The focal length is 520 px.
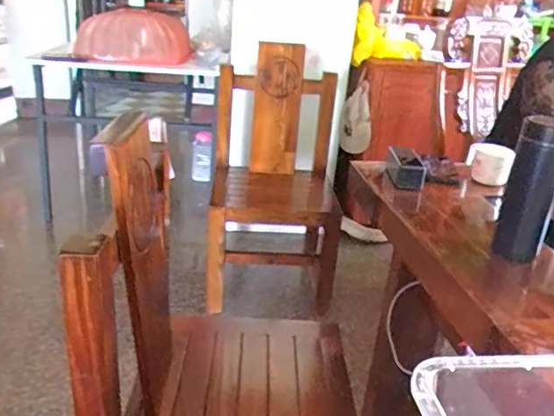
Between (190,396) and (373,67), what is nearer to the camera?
(190,396)

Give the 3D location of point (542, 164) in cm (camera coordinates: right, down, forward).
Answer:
(39.1, -6.5, 77.2)

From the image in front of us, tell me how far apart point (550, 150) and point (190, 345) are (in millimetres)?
741

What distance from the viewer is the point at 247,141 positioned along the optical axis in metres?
2.099

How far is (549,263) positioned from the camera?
0.983 meters

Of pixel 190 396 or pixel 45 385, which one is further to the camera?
pixel 45 385

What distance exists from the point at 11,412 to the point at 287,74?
1.383 m

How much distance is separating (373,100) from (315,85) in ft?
1.157

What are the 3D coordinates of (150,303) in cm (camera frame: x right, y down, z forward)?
(-20.9, 15.7, 86.1)

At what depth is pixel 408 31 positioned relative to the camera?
2491mm

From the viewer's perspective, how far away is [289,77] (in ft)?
6.364

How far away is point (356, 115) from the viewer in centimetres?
230.4

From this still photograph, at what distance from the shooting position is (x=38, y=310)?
5.824ft

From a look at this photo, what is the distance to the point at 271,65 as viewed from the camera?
76.17 inches

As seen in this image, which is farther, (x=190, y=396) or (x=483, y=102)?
(x=483, y=102)

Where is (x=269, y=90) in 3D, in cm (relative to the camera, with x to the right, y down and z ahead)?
(-3.0, -44.5, 195.2)

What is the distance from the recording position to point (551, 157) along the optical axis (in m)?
0.764

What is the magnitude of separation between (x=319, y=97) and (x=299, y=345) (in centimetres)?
116.1

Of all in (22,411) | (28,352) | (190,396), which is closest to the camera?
(190,396)

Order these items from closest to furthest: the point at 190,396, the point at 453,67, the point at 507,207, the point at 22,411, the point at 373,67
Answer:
1. the point at 507,207
2. the point at 190,396
3. the point at 22,411
4. the point at 453,67
5. the point at 373,67

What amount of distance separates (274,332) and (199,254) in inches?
65.13

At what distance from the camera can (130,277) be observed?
76.1 cm

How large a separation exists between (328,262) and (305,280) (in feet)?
1.107
